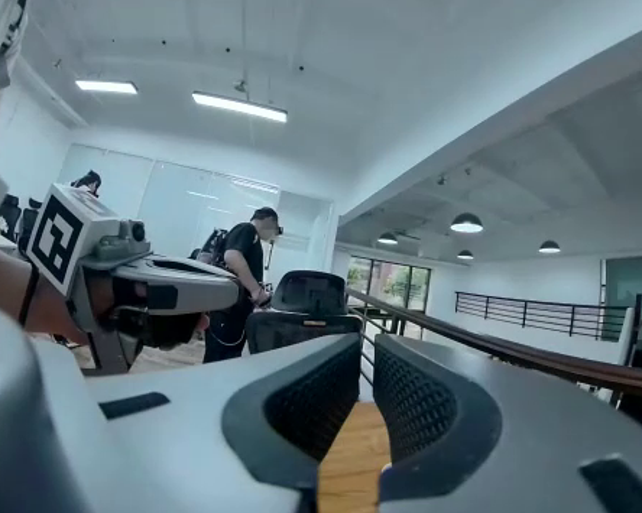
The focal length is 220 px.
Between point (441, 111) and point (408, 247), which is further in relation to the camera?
point (408, 247)

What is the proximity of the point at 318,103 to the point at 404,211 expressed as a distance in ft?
14.229

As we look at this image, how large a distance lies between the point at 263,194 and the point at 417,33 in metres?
3.126

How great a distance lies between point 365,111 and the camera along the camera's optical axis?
9.320 feet

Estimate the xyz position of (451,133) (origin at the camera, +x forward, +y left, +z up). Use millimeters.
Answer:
(1142, -845, 827)

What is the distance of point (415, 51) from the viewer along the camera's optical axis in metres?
1.677

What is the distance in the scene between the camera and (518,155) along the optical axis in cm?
251.6

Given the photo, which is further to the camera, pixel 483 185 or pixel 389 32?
pixel 483 185

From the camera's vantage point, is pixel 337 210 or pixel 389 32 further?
pixel 337 210

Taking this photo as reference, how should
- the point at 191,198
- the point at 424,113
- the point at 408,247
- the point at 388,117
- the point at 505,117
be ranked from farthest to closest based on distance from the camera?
the point at 408,247 > the point at 191,198 > the point at 388,117 > the point at 424,113 > the point at 505,117

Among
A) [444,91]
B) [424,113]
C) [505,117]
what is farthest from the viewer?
[424,113]

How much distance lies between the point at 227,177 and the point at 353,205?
2.121 m

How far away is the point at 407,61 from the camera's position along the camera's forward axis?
6.106ft

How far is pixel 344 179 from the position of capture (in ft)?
12.337

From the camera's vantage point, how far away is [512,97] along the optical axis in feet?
2.133

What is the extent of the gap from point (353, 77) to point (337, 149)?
1376mm

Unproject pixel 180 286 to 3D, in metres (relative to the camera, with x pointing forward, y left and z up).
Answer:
(0.180, 0.121, -0.027)

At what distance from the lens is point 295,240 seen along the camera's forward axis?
394.6 centimetres

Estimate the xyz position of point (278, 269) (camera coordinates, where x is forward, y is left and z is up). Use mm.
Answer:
(3958, 756, -232)

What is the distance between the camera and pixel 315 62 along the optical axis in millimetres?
2296

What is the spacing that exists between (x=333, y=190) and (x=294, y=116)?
143.5cm

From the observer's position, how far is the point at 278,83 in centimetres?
268.1

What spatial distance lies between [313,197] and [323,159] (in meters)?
0.710
